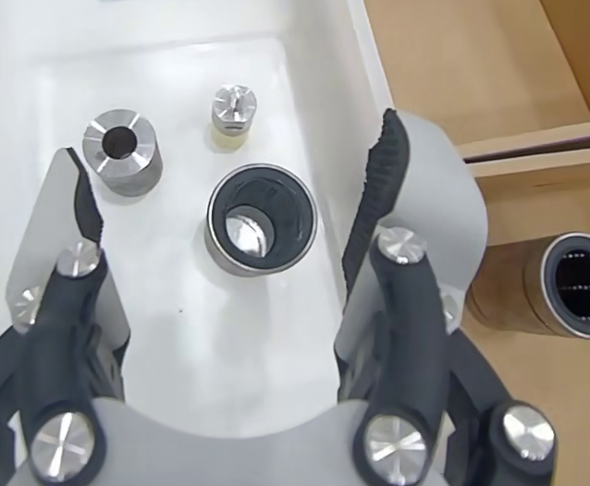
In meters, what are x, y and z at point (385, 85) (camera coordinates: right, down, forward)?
(0.041, -0.071, 0.198)

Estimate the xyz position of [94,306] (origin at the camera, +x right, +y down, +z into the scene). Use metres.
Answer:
(-0.037, 0.012, 0.082)

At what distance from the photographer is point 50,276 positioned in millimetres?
85

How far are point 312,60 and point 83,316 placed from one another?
0.227 meters

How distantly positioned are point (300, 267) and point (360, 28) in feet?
0.475

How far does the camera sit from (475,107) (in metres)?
0.315

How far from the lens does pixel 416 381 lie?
0.074 meters

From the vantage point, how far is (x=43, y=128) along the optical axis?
257 millimetres

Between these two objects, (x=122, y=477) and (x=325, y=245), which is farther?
(x=325, y=245)

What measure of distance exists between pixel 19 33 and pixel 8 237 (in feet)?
0.404

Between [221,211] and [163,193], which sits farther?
[163,193]

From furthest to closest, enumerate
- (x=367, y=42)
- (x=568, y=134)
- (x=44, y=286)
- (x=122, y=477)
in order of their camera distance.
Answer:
(x=568, y=134)
(x=367, y=42)
(x=44, y=286)
(x=122, y=477)

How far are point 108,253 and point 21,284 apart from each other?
0.184m

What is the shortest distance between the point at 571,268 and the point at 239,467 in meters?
0.244

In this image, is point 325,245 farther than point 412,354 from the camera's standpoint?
Yes

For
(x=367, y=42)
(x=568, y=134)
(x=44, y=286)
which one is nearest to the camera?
(x=44, y=286)

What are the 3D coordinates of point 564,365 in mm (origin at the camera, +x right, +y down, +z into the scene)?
(167, 75, 305)

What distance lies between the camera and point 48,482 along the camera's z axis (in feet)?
0.189

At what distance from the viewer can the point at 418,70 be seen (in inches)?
12.20

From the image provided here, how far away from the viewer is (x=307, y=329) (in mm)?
279

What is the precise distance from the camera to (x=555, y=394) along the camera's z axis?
0.301 meters

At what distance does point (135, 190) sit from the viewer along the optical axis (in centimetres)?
25.4

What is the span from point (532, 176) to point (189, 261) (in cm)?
20.6
